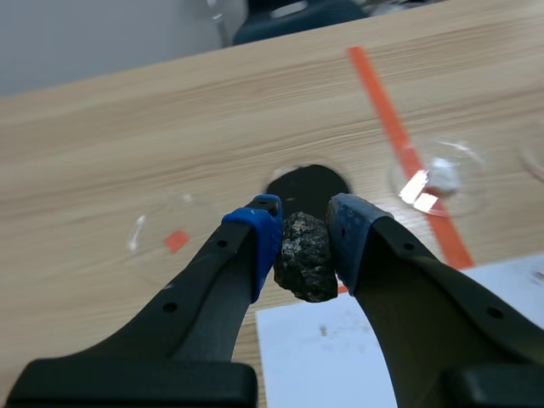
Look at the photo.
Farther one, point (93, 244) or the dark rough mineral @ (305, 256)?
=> Point (93, 244)
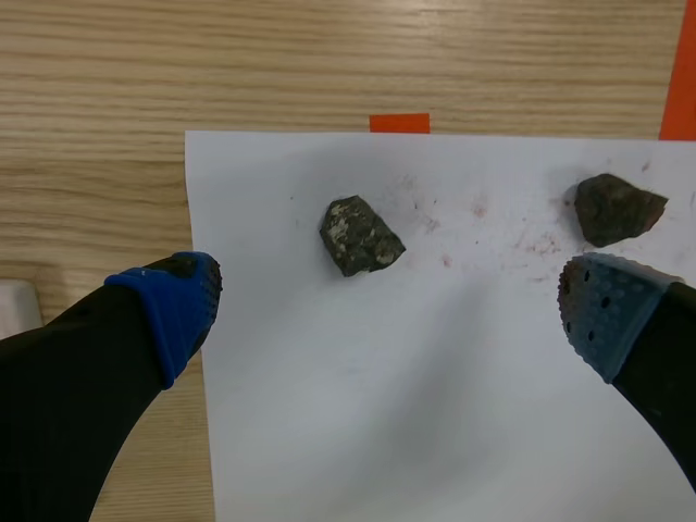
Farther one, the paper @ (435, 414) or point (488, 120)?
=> The paper @ (435, 414)
